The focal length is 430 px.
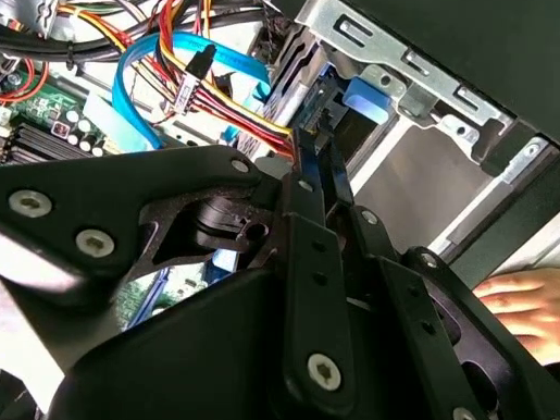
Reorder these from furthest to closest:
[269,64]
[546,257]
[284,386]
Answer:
[546,257], [269,64], [284,386]

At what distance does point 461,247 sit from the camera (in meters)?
0.17

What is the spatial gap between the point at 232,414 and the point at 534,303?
0.40 meters

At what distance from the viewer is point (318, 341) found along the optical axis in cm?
7.0

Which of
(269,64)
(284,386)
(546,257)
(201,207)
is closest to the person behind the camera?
(284,386)

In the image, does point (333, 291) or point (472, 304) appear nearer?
point (333, 291)

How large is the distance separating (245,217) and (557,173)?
11.6cm

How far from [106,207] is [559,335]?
427 millimetres

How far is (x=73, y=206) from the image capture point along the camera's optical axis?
0.244ft

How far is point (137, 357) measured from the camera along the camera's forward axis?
0.06 meters

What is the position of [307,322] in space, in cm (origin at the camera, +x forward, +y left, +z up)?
(7.3, -0.5, -1.9)

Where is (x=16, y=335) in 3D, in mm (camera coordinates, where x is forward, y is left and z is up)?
(70, 42, -20)

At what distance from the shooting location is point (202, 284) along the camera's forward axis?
1.270ft

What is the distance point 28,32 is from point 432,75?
8.41 inches

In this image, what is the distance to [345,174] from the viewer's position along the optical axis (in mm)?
143

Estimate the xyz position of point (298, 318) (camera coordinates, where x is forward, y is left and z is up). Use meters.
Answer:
(0.072, -0.003, -0.018)

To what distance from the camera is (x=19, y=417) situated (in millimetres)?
339

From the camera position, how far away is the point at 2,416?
331 mm

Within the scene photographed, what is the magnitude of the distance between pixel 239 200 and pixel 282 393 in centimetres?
5.6

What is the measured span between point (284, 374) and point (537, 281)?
1.333 ft

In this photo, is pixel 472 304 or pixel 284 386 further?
pixel 472 304

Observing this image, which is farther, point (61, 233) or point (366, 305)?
point (366, 305)

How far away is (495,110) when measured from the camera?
5.62 inches
